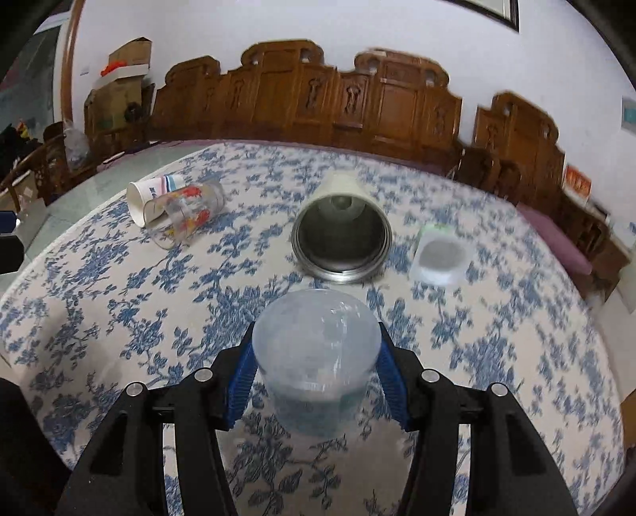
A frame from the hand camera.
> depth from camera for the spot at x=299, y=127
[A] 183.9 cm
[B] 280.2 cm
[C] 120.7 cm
C
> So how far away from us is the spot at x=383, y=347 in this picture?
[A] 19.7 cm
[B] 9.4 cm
B
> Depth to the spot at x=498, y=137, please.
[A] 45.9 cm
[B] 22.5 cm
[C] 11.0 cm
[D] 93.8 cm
D
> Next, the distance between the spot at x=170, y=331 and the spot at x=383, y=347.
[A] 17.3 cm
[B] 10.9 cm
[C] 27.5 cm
A
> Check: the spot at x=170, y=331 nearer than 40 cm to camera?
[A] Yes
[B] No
A
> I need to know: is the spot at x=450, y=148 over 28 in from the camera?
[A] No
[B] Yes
B
